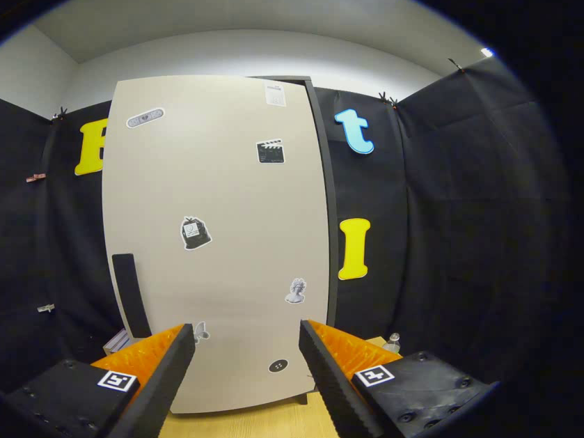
Operator: Check if the spot at pixel (62, 246) is closer to camera than the spot at pixel (403, 226). True or false?
Robot: True.
Operator: Which of the spot at pixel (334, 231) and the spot at pixel (252, 289) is the camera farther from?
Robot: The spot at pixel (334, 231).
Operator: Tell me the distance between the camera and the spot at pixel (407, 347). No need to be exact.
Robot: 0.99 meters.
Operator: What's the camera's distance to the spot at pixel (345, 102)? No need to be exact.
Robot: 1.04 meters.
Operator: Need depth of the spot at pixel (397, 83) from the camera. No need to be exact.
Robot: 1.19 meters.
